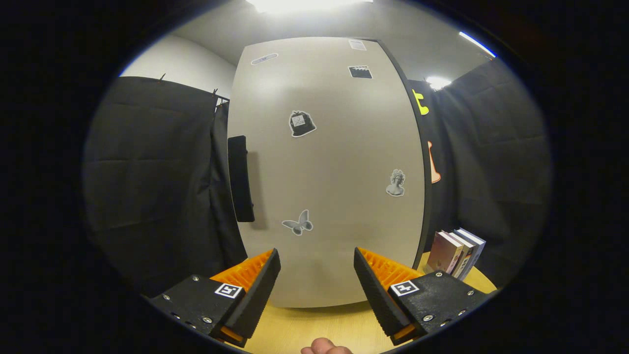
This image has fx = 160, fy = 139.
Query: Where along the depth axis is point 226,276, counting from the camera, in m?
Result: The camera is separated from point 226,276 by 0.082 m.
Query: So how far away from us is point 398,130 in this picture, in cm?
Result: Looking through the camera, point 398,130 is about 25.2 cm away.
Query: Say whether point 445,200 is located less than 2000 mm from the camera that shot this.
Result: Yes
